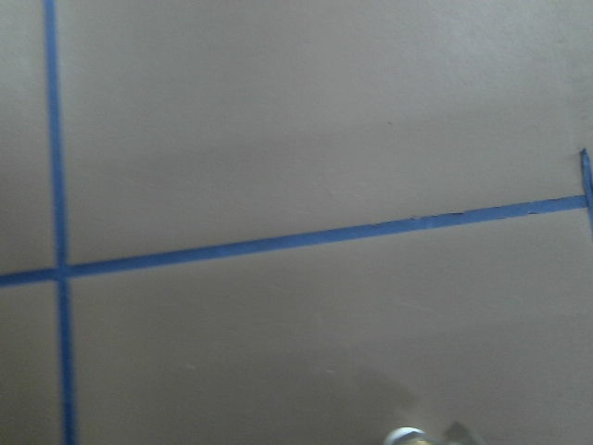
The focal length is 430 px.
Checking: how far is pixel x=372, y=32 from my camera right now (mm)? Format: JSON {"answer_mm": 346}
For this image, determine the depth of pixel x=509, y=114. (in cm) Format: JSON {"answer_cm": 33.7}
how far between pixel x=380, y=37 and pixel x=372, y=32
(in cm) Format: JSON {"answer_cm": 0.7}
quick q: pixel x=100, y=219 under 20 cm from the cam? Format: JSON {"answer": false}
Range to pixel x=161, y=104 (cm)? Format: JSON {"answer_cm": 33.8}
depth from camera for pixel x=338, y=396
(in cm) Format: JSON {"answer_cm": 31.0}
